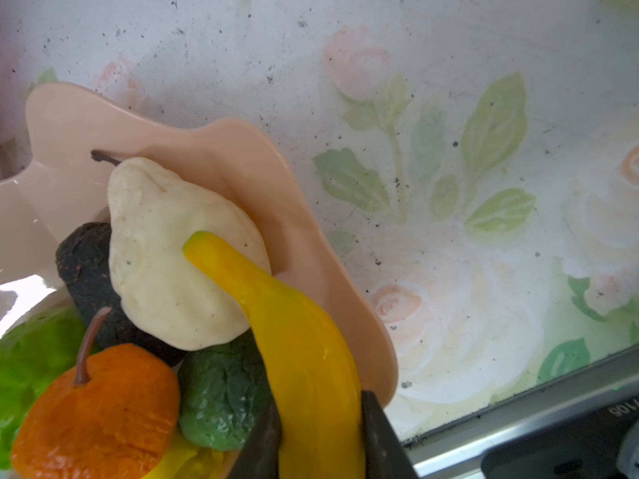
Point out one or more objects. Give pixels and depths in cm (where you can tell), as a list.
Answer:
- desk (485, 124): 15.5 cm
- banana (298, 331)
- peach plate (237, 145): 11.1 cm

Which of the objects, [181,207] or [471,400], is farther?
[471,400]

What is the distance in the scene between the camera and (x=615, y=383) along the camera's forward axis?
13.1 cm

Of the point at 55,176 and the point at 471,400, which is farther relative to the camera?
the point at 471,400

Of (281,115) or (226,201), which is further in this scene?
(281,115)

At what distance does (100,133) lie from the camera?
0.425 feet

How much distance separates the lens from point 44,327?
0.430 ft

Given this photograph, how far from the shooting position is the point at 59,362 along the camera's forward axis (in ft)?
0.40

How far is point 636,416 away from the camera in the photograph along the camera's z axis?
4.75 inches

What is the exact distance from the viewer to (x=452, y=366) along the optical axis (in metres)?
0.16

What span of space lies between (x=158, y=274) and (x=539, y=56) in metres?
0.21

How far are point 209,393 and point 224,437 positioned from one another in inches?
0.72

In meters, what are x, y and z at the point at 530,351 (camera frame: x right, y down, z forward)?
(0.133, 0.066, 0.164)

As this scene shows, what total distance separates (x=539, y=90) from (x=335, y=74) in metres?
0.11

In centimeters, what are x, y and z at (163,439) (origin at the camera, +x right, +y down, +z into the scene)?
(-6.3, 7.6, 10.5)

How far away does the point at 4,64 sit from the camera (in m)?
0.20

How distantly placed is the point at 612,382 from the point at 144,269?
0.735 ft

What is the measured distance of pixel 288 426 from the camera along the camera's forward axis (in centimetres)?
7.2
